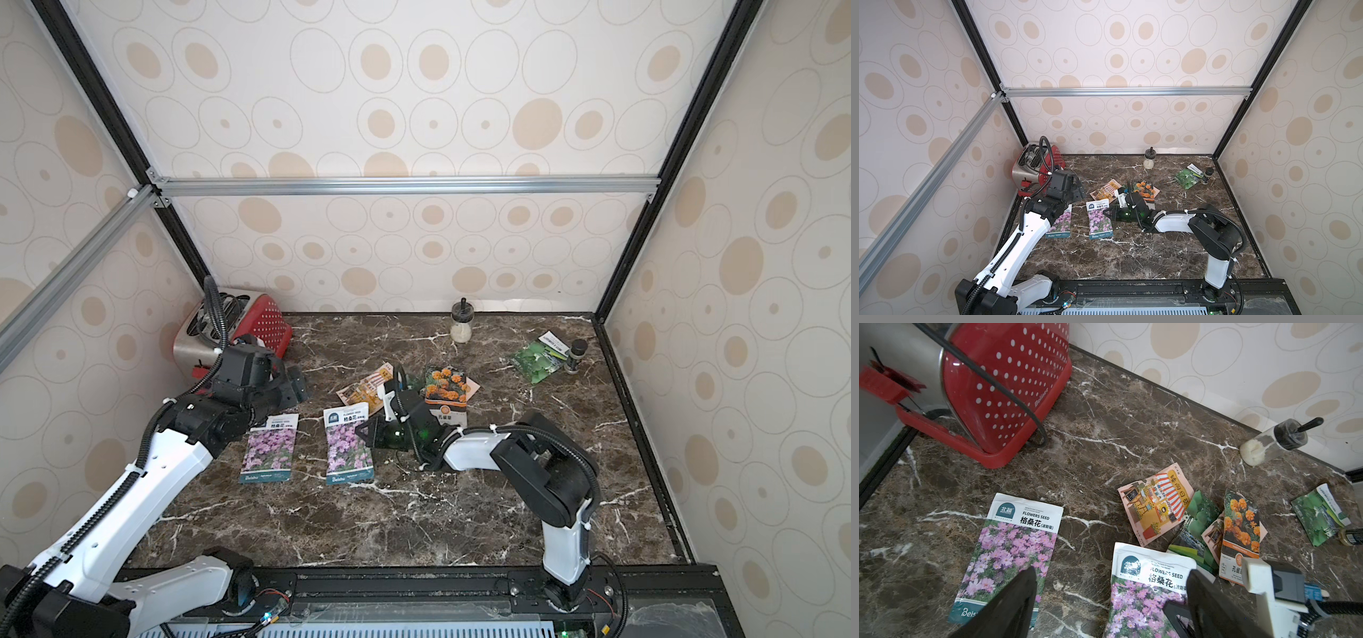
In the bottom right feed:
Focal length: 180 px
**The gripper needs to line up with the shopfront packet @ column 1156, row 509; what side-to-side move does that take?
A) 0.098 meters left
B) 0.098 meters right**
B

